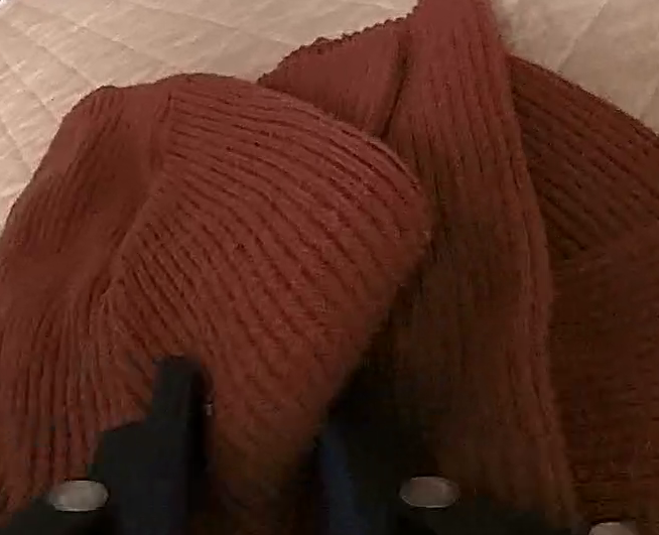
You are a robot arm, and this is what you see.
The distance between the lens and the spot at 537,140 is 0.127 m.
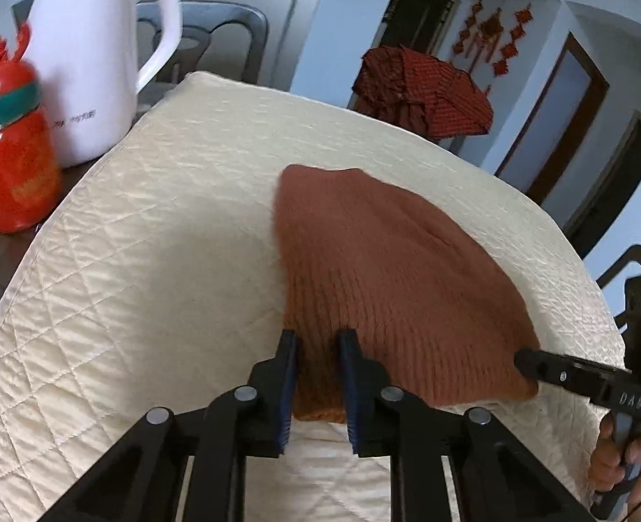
The distance between the lens and the spot at 289,298 is 0.152 m.
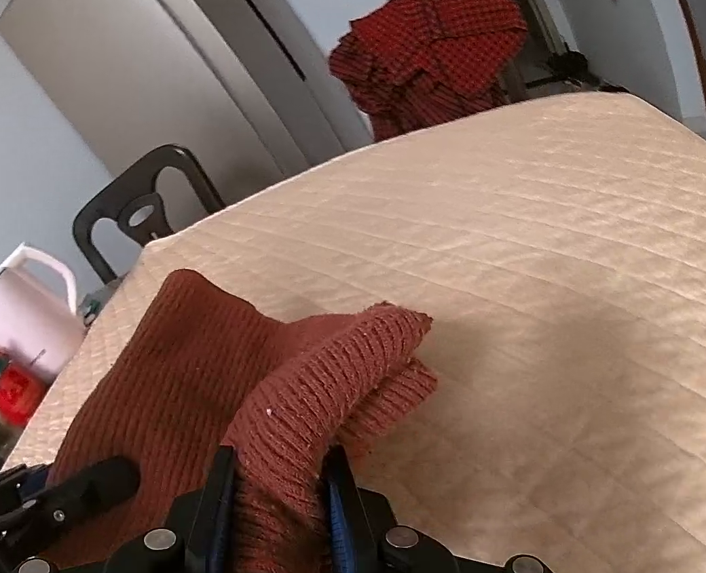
The distance between the lens and the spot at 367,54 is 0.808 m.
